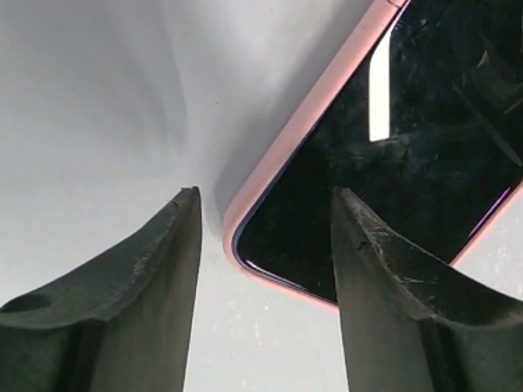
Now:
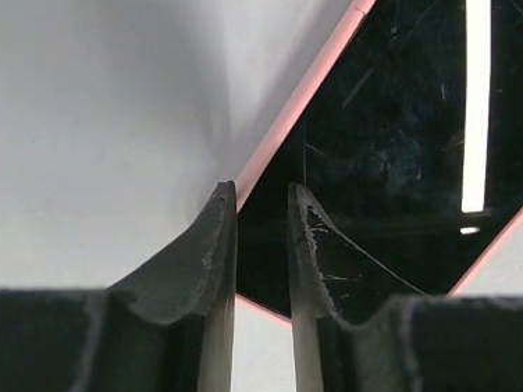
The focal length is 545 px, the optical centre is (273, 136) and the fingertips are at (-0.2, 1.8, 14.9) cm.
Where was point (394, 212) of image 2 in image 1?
[411, 190]
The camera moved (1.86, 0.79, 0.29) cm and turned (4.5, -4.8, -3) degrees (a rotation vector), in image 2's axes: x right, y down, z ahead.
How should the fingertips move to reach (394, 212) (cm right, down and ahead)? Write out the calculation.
In image 1: (411, 190)
Lens distortion: small
With the camera's turn undone = (411, 190) rotated by (-4.5, 4.8, 3) degrees = (458, 244)
Disparity in x = 458 - 394 = 64 px
Pixels from centre = 458 - 273 = 185 px
Depth = (focal length · move right - pixels from centre · move ahead) / disparity = (545 · 1.86 - 185 · 0.29) / 64 = (1013.7 - 53.65) / 64 = 960.05 / 64 = 15.0 cm
Right of the camera = (x - centre x) · depth / focal length = (394 - 273) · 15.0 / 545 = 3.3 cm
Down from the camera = (y - centre y) · depth / focal length = (212 - 136) · 15.0 / 545 = 2.1 cm
Offset = (right, down, depth) - fingertips = (3.3, 2.1, 15.0) - (-0.2, 1.8, 14.9) = (3.5, 0.3, 0.1) cm
If I closed now, would that point be between the fingertips? maybe
